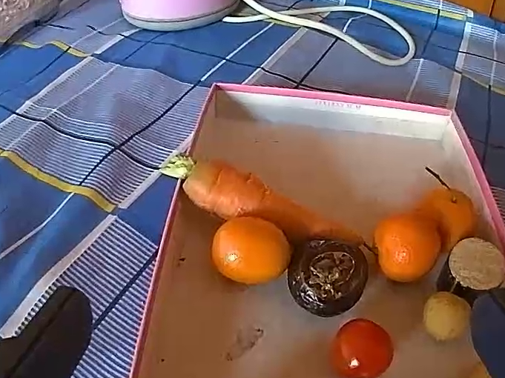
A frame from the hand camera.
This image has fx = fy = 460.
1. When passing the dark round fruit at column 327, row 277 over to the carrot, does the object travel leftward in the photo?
yes
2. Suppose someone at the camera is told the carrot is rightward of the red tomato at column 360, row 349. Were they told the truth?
no
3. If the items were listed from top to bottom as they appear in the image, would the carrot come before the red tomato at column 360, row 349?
yes
